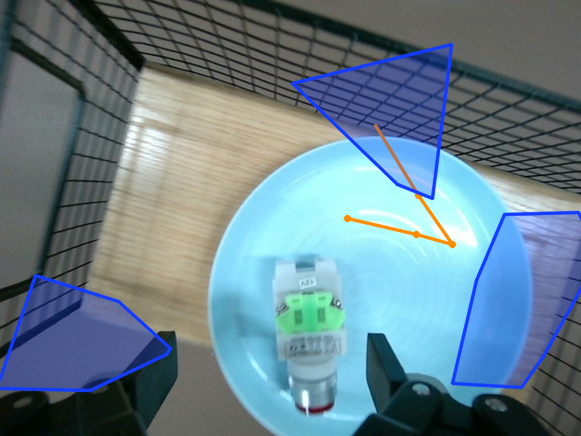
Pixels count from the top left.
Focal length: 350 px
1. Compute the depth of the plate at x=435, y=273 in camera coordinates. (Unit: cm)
about 21.1 cm
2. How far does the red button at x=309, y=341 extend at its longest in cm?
about 8.6 cm
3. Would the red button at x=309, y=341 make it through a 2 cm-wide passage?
nope
